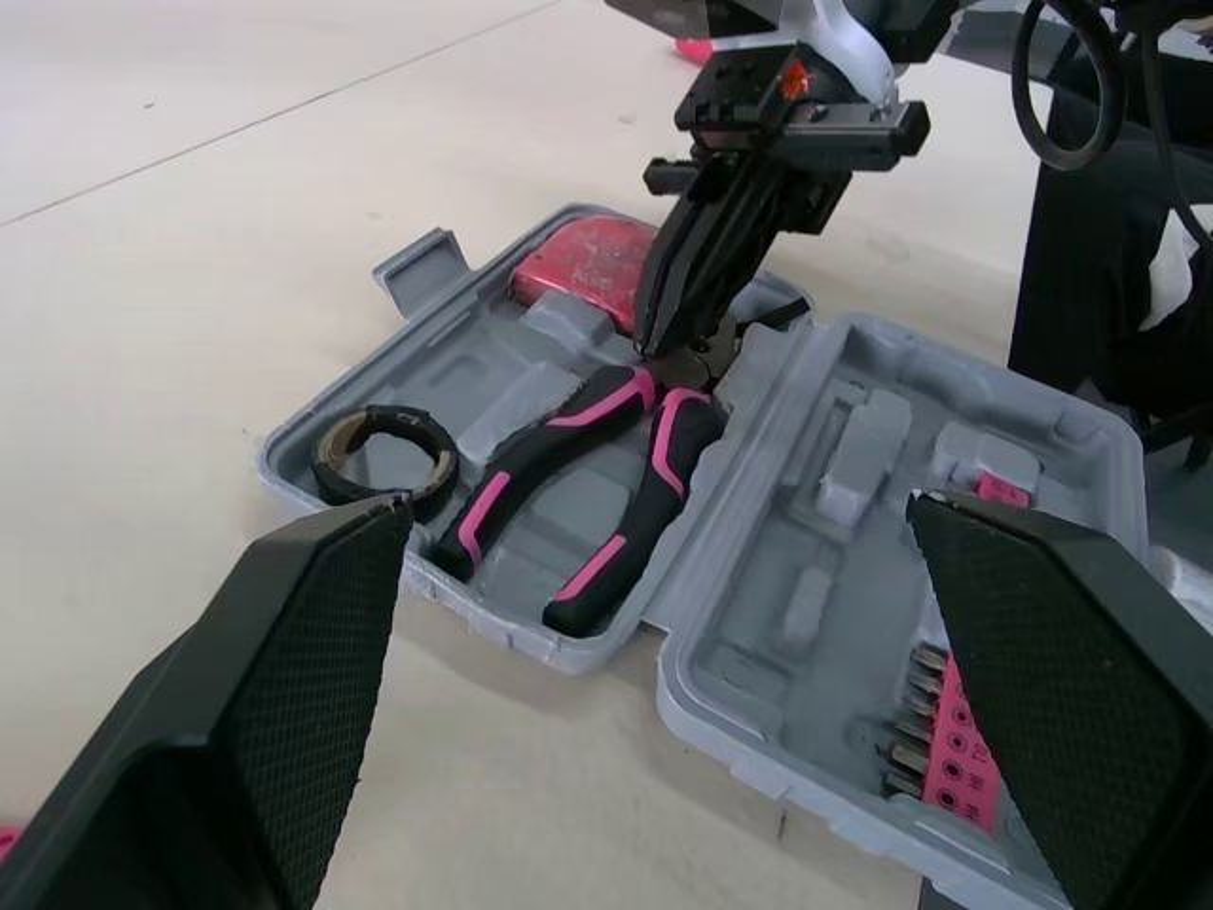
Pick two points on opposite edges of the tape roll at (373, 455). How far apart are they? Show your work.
Real size ≈ 4.3 cm
Opposite edges: (315, 444), (456, 472)
Size in the image = √((456 − 315)² + (472 − 444)²) = 144 px
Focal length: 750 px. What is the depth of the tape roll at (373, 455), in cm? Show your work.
Depth = focal length × real size ÷ size in the image = 750 × 4.3 ÷ 144 = 22.4 cm
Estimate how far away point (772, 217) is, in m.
0.247
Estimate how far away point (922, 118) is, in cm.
20.9
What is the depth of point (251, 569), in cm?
7.0
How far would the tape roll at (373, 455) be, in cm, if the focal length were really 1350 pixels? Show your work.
Depth = focal length × real size ÷ size in the image = 1350 × 4.3 ÷ 144 = 40.3 cm
